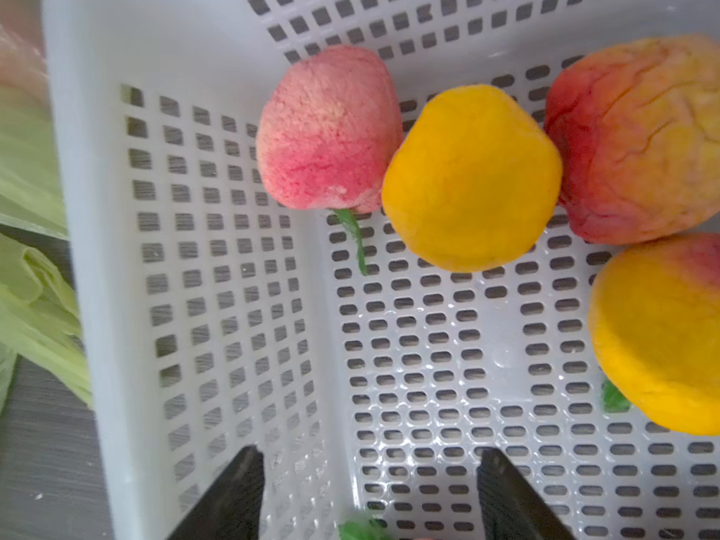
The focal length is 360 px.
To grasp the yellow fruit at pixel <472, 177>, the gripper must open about 2.2 inches.
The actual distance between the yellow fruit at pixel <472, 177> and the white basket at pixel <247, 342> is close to 4.5 inches.
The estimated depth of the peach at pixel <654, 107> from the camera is 4.1 inches.
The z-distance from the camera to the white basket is 6.2 inches.
